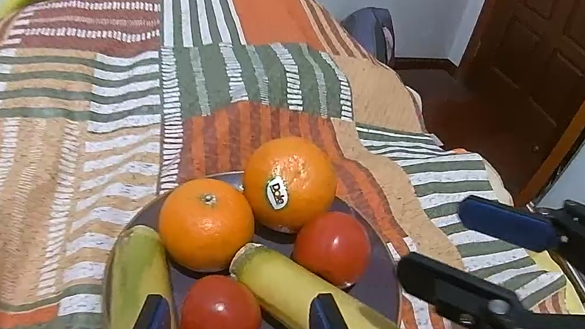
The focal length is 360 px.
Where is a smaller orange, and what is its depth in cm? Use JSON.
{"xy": [206, 218], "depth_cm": 22.1}
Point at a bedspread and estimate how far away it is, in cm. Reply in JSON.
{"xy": [33, 138], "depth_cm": 29.5}
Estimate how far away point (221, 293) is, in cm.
18.8
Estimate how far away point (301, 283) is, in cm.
20.0
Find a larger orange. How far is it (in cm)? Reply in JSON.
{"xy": [288, 175], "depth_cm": 23.3}
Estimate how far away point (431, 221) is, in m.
0.282
